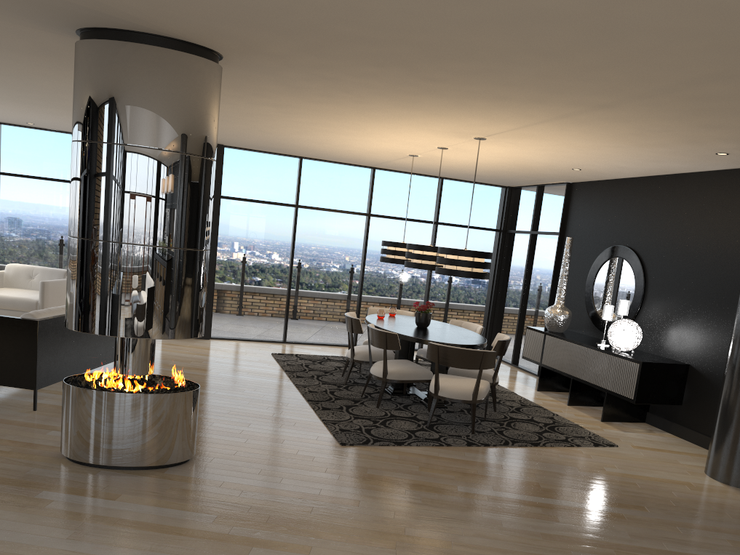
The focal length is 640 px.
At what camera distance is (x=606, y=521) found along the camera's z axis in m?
4.15

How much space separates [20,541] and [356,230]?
23.5ft

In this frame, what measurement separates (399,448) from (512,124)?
9.30 feet

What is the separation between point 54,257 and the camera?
975 cm

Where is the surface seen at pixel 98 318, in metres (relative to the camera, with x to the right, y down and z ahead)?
(-1.71, 0.26, 4.05)

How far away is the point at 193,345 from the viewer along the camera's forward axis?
28.5 feet

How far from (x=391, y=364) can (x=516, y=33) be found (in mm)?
3944

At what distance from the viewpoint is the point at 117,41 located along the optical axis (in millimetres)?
3954

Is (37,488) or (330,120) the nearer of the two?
(37,488)

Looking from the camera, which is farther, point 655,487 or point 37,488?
point 655,487

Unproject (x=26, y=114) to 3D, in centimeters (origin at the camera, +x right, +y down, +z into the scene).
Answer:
(-427, -201, 823)

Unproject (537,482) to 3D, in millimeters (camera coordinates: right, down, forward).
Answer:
(1269, 1551, 4742)

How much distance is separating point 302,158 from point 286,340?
266 cm

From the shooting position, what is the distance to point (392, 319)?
7588 millimetres

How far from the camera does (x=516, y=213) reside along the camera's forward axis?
1021 cm

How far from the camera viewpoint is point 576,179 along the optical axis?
853 centimetres

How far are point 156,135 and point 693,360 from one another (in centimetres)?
552

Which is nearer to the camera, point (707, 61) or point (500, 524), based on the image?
point (707, 61)

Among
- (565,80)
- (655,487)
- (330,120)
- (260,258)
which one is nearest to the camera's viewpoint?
(565,80)

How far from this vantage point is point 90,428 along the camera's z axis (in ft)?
13.5

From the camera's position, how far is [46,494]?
367 centimetres

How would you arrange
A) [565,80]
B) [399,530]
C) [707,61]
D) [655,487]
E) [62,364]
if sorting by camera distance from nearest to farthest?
[707,61] < [399,530] < [565,80] < [655,487] < [62,364]

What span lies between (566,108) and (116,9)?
2951mm
